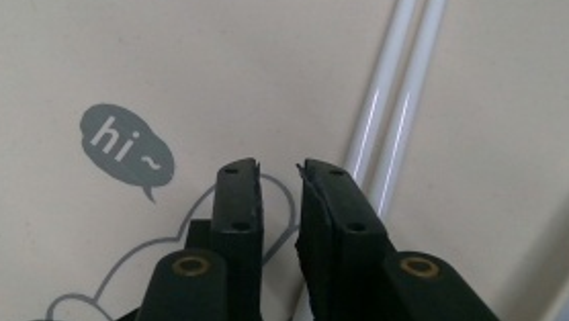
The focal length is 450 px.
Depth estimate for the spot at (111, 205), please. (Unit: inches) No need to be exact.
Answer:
Roughly 5 inches
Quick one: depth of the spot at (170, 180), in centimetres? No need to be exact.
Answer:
Roughly 12 centimetres
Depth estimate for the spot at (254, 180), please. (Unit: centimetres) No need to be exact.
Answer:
Roughly 9 centimetres
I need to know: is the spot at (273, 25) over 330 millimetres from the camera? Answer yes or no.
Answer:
No
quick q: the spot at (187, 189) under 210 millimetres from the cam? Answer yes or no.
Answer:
Yes
